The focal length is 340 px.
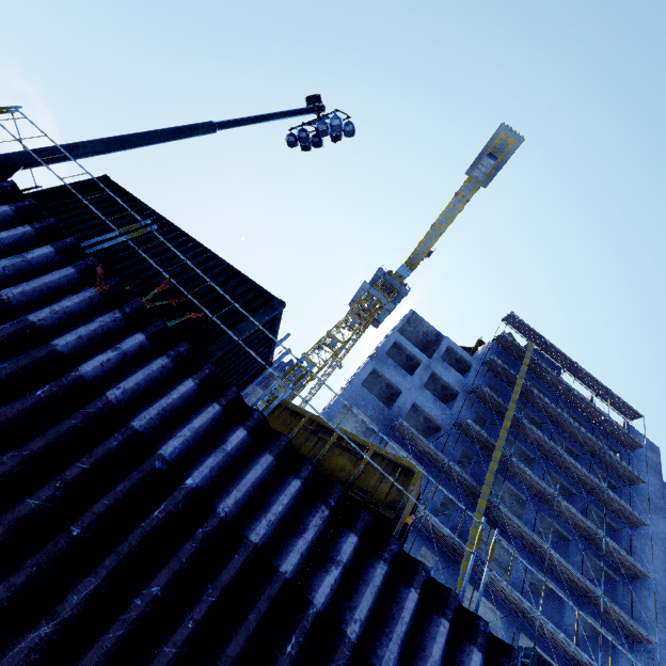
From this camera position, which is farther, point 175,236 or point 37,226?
point 175,236

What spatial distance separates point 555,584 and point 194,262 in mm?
29094

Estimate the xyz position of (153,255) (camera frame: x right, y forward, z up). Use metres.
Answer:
(-3.92, 7.45, 1.68)

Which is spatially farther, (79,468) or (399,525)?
(399,525)

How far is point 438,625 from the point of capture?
4.25m

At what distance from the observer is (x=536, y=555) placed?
2268 centimetres

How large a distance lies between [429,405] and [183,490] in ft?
81.5

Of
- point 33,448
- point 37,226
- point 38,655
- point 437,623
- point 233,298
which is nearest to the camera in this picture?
point 38,655

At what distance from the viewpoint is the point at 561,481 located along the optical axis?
27.7 m

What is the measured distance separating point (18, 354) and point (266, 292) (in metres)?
4.26

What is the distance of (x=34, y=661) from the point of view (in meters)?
3.02

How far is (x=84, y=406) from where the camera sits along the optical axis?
4.16m

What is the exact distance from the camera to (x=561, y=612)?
22.3 meters

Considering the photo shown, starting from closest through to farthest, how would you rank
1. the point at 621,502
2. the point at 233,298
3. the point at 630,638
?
the point at 233,298 → the point at 630,638 → the point at 621,502

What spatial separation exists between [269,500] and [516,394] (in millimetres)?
27961

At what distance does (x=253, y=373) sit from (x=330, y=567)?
17.2 ft

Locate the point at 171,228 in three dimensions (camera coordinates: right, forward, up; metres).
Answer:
(-3.85, 8.13, 2.48)

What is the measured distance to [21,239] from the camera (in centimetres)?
509

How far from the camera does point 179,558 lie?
369 centimetres

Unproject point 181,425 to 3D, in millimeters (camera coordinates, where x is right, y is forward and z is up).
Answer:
(-1974, 4487, -1210)

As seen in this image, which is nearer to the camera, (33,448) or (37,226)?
(33,448)

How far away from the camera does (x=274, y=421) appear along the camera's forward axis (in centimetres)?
753

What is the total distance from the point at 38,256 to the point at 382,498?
6622 mm
